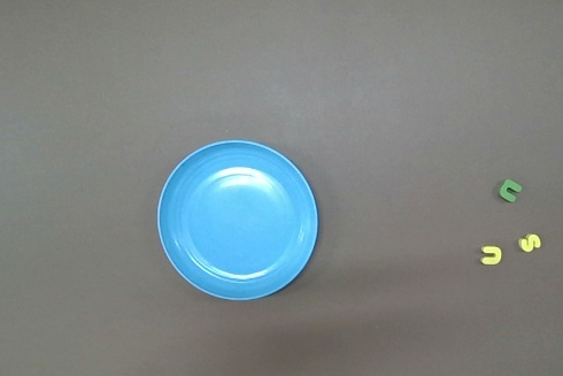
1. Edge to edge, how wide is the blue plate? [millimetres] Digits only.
197
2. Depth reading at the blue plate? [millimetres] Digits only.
566
